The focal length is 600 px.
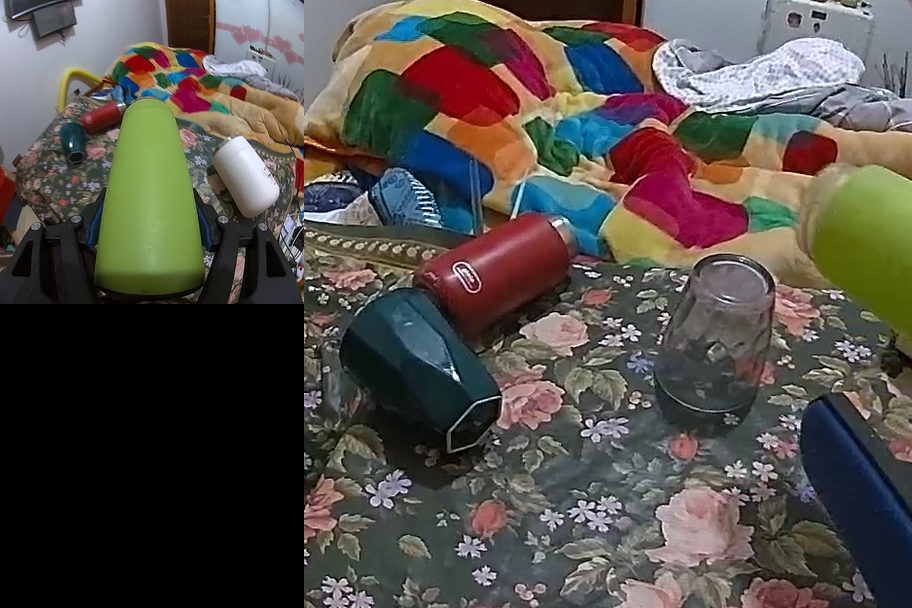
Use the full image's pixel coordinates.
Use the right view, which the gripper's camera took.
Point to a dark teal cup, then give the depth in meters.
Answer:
(419,372), 0.323 meters

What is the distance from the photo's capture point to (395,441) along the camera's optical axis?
35.1 centimetres

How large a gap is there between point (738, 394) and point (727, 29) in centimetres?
205.8

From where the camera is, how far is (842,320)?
469 millimetres

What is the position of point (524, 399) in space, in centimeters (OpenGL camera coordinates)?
(-5.4, -6.4, -39.1)

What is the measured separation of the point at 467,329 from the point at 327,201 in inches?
19.33

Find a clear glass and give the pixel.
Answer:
(716,348)

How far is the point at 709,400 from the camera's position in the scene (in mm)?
385

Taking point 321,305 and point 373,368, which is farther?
point 321,305

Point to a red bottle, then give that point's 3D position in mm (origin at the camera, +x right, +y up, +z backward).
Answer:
(497, 270), at (-77, 23, -412)

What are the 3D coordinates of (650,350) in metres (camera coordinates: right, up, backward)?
(0.031, -0.034, -0.431)

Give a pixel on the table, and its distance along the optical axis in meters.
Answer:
[550, 576], 0.297 meters

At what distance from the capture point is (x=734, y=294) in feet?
1.17

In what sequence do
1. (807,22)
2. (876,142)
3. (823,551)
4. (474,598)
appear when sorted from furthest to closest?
(807,22), (876,142), (823,551), (474,598)

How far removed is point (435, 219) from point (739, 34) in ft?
5.99

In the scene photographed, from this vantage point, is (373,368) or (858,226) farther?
(373,368)

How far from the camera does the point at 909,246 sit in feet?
0.76

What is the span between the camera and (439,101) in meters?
0.77

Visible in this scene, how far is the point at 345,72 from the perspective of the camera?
84.8 centimetres

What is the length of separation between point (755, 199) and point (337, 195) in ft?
1.92

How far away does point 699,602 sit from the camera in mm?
290

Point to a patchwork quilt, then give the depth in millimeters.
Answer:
(550,109), 940 millimeters
